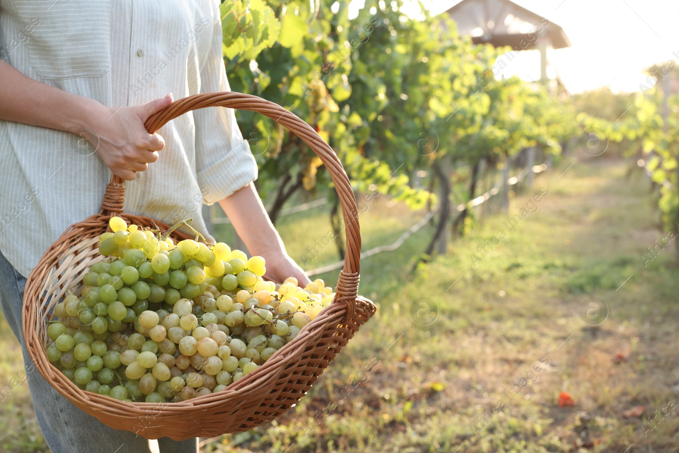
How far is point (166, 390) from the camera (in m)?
0.927
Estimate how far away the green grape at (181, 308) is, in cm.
98.5
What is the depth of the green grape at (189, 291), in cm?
102.1
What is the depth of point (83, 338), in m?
0.937
